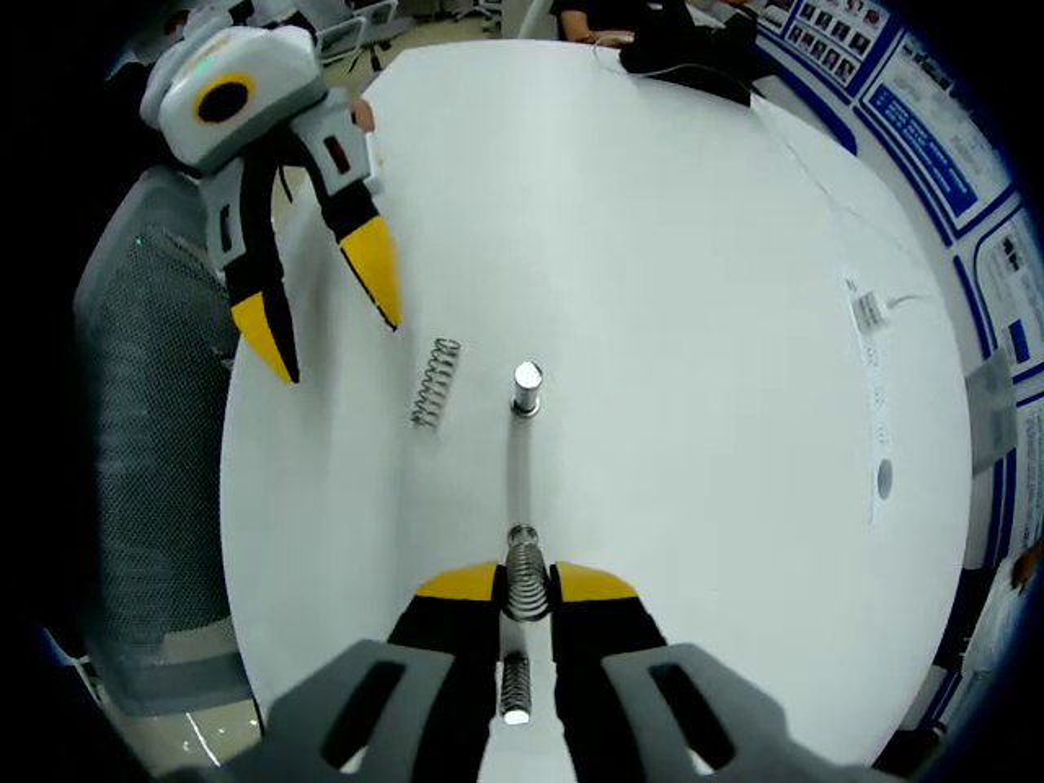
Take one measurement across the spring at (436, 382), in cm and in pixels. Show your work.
Physical size ≈ 5.3 cm
Edge pixels: (422, 425), (450, 340)
Size in the image = √((450 − 422)² + (425 − 340)²) = 89 px
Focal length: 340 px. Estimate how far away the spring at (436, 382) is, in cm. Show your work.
Distance = focal length × physical size / size in the image = 340 × 5.3 / 89 = 20.2 cm
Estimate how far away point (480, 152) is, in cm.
24.2
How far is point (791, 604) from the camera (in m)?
0.172
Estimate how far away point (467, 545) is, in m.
0.179
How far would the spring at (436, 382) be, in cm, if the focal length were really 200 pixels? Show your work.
Distance = focal length × physical size / size in the image = 200 × 5.3 / 89 = 11.9 cm
